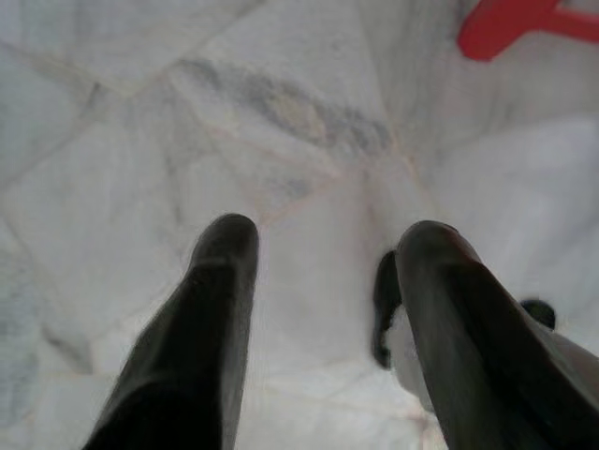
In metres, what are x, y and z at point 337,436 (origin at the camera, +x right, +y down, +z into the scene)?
(0.061, 0.360, 0.656)

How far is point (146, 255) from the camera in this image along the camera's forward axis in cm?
67.5

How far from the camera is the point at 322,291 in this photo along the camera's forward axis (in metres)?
0.650

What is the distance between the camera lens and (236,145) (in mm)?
657

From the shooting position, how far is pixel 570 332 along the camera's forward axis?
63.5cm

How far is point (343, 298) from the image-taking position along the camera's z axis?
0.649 metres

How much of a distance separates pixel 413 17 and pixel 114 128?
0.550 m

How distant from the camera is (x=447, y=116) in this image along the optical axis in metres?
0.635

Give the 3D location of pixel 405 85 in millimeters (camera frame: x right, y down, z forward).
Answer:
(174, -236, 638)

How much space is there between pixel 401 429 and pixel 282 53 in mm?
673

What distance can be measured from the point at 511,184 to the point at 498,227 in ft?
0.245

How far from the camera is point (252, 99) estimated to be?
65.5 centimetres

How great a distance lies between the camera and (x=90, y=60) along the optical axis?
676 millimetres

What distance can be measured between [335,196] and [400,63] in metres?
0.248

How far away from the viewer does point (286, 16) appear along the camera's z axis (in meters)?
0.650

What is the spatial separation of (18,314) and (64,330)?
90 millimetres

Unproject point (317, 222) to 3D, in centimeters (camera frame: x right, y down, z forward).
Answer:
(2.6, -0.7, 64.9)

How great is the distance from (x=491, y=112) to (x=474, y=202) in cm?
15.1
